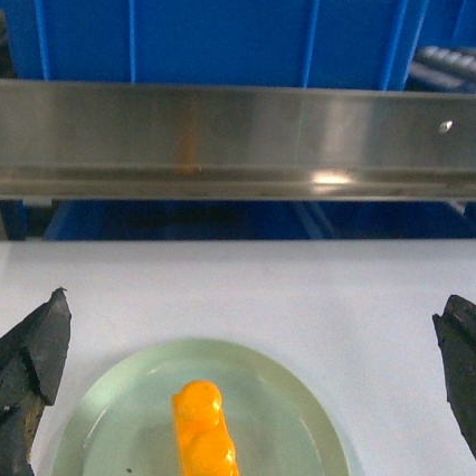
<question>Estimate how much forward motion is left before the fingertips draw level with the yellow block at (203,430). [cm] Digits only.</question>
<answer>8</answer>
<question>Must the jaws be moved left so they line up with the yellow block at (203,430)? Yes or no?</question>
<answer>yes</answer>
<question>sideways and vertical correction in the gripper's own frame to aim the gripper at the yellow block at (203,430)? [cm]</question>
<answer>left by 1 / down by 17</answer>
